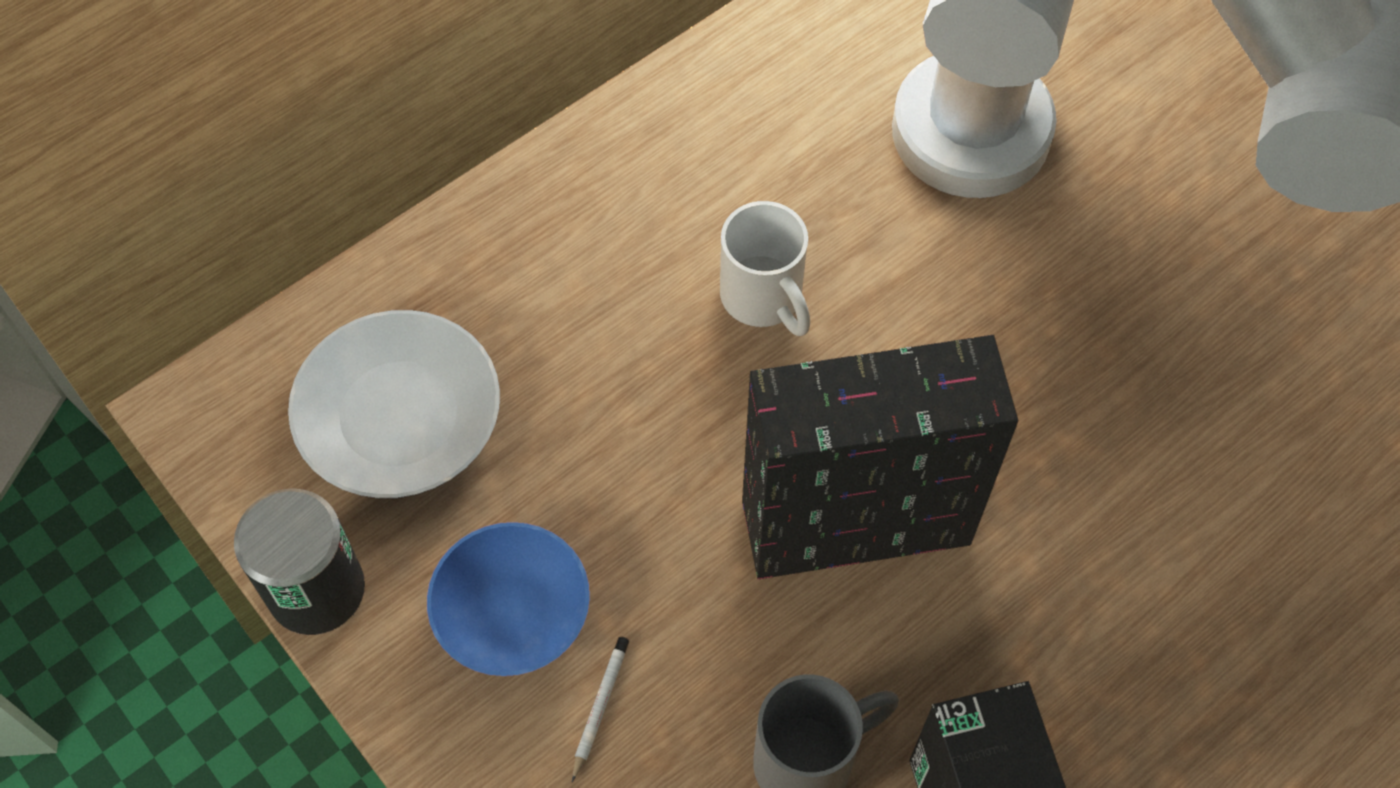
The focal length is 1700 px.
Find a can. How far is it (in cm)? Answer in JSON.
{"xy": [300, 561], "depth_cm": 118.0}
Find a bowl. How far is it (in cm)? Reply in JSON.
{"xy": [508, 599], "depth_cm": 127.9}
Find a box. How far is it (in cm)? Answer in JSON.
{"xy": [873, 454], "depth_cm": 112.0}
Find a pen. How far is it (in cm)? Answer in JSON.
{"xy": [600, 704], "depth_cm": 123.7}
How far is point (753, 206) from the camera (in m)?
1.35
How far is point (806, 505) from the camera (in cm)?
117.8
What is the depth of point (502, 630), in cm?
126.8
